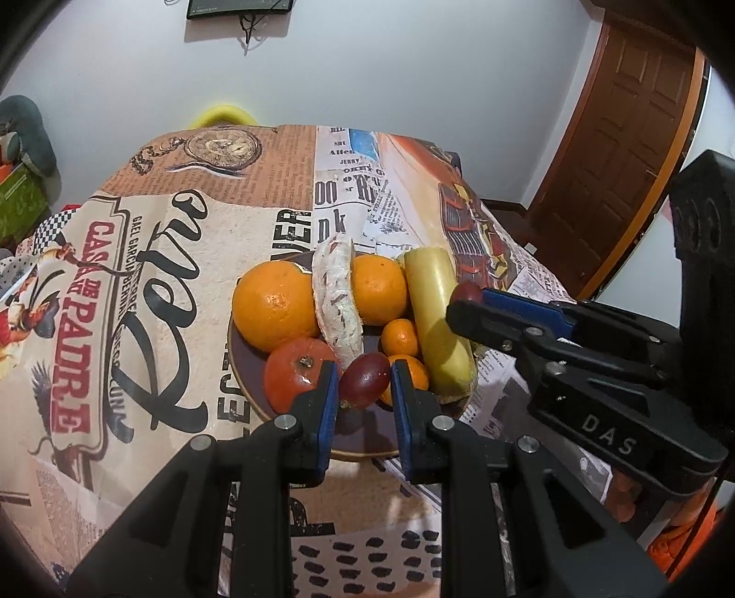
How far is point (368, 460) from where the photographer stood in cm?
16.1

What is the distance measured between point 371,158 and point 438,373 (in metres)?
0.376

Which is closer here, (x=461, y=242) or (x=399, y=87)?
(x=461, y=242)

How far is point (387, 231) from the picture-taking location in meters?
0.334

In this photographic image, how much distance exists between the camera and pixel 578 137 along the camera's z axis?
1.328 meters

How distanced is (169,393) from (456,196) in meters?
0.460

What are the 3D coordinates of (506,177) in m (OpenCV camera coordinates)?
(0.988, -0.852, 1.728)

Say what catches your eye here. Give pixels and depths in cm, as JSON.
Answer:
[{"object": "dark red oval grape", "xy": [364, 380], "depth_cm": 11.2}, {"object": "round purple plate", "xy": [241, 367], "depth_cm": 16.7}]

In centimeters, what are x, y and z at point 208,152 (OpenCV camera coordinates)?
(-23.9, -21.4, 33.3)

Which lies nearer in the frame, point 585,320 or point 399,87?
point 585,320

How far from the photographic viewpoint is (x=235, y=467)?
61 mm

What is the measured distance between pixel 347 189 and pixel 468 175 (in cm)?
154.2

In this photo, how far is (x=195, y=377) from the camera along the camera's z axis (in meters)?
0.165

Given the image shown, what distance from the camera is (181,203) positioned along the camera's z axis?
0.851 ft

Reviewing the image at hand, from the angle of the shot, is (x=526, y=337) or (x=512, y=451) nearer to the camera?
(x=512, y=451)

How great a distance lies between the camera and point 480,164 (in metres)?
1.559

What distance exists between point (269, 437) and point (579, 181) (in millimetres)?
2191

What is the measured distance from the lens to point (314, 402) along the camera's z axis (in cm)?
9.0
